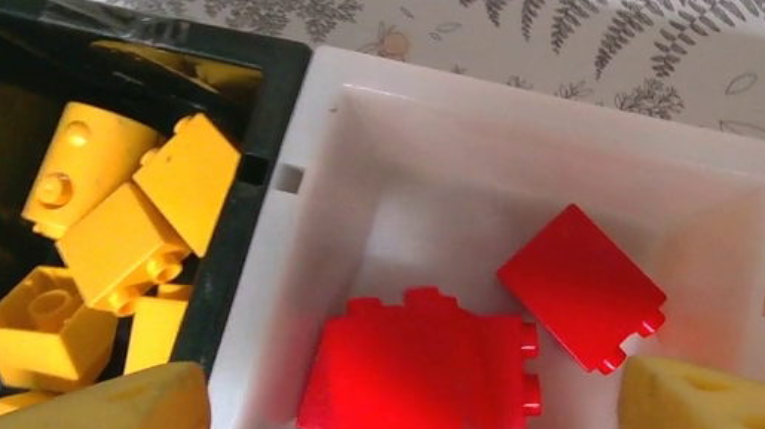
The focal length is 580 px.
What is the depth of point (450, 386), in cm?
15.7
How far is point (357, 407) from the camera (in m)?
0.15
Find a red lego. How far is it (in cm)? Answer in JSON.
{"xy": [586, 291], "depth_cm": 16.7}
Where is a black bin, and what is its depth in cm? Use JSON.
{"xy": [14, 54], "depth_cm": 18.2}
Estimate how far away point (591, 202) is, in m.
0.17
